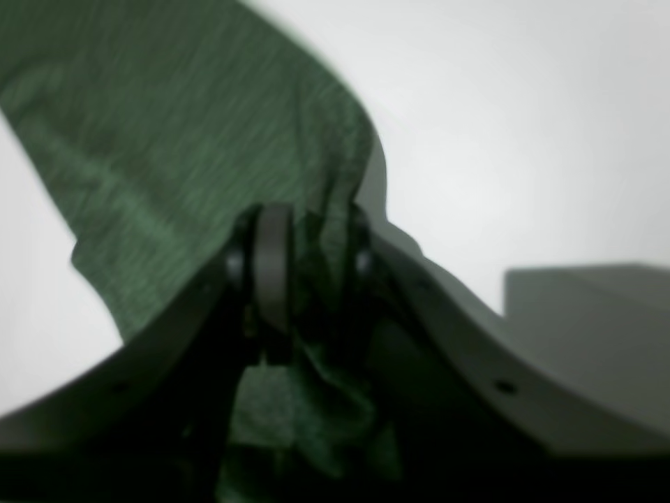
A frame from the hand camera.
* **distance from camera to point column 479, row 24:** 11.9 centimeters
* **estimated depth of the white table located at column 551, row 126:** 11.2 centimeters
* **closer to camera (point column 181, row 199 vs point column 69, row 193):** point column 181, row 199
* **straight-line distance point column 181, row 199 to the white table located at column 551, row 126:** 13.4 centimeters
